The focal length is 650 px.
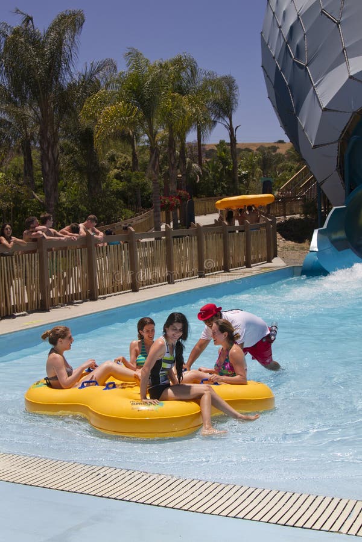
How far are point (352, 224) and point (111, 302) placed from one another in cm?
772

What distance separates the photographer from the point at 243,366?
5719mm

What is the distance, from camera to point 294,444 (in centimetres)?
493

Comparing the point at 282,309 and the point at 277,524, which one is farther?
the point at 282,309

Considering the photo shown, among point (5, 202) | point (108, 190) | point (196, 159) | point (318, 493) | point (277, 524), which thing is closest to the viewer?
point (277, 524)

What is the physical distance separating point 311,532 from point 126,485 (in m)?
1.04

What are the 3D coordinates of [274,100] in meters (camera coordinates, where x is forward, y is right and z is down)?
(20.44, 2.93, -5.36)

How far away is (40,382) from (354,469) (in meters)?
3.03

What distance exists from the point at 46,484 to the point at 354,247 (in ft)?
44.3

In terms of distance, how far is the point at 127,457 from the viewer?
4.59 meters

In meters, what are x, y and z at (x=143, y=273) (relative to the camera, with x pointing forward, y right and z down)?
(12.90, -0.74, 0.04)

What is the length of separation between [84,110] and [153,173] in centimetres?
288

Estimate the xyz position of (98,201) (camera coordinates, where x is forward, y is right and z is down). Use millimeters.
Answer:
(26672, -3404, -2860)

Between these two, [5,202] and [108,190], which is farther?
[108,190]

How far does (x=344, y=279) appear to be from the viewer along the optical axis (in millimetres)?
14719

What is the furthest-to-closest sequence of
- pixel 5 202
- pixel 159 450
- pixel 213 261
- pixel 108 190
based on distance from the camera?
1. pixel 108 190
2. pixel 5 202
3. pixel 213 261
4. pixel 159 450

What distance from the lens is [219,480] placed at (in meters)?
4.05

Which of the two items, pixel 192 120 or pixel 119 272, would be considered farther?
pixel 192 120

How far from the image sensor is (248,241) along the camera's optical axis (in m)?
16.8

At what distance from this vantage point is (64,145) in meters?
34.7

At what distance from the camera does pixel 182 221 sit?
28.0 meters

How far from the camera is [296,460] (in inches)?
178

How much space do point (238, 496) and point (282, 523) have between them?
360 mm
